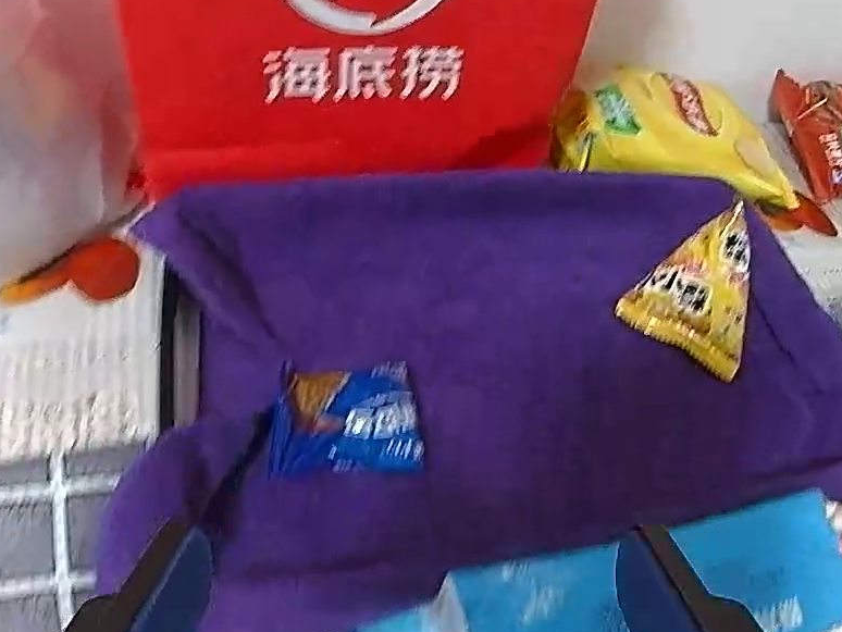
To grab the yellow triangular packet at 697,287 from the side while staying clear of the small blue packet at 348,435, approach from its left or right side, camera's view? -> right
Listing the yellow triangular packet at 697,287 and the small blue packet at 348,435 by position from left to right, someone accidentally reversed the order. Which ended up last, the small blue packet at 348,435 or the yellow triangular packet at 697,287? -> the small blue packet
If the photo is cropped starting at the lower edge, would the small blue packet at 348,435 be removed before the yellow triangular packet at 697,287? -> yes
